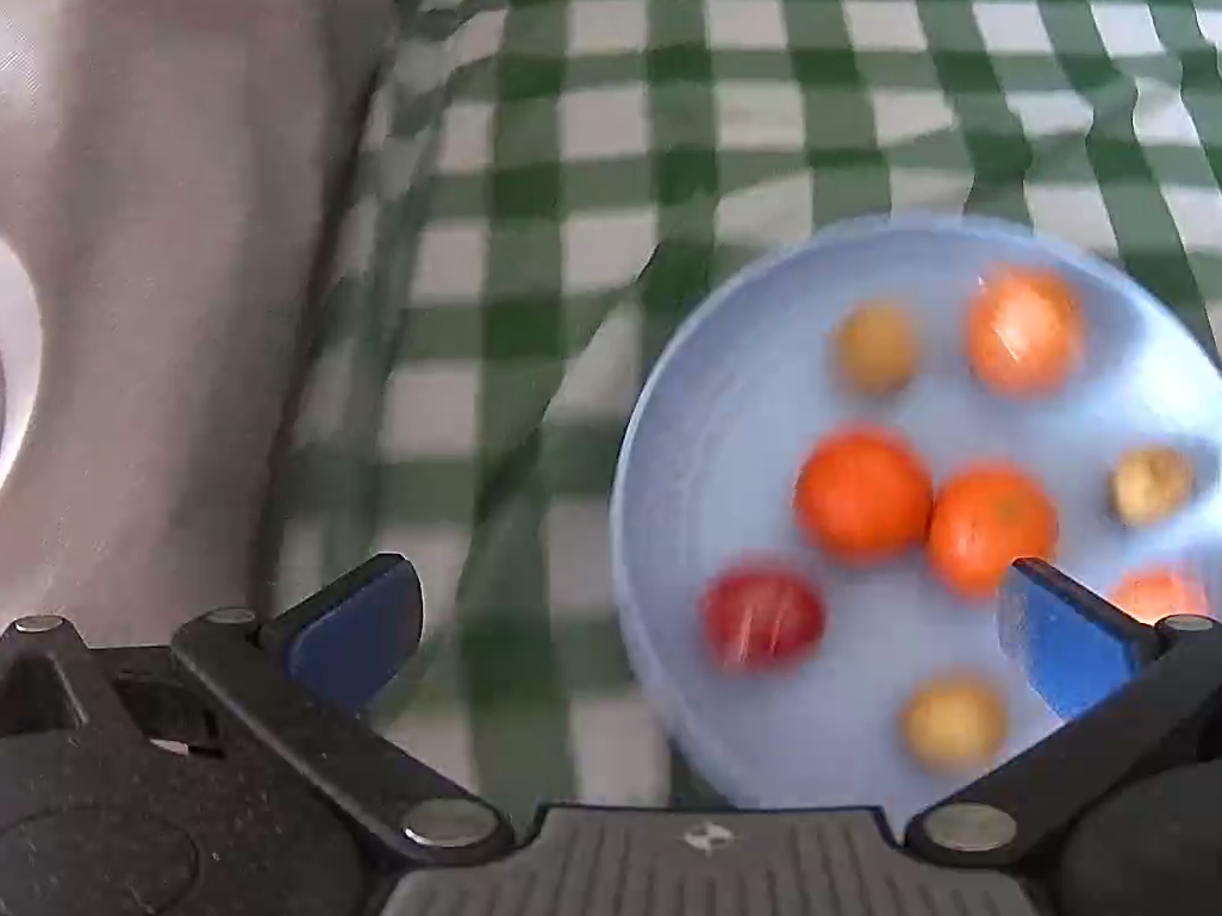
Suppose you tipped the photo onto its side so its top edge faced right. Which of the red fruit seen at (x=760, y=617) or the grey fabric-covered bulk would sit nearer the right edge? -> The grey fabric-covered bulk
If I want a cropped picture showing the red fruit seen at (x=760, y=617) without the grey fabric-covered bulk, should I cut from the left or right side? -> Left
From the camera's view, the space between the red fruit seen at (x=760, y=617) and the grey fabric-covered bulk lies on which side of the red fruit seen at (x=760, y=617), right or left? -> Left
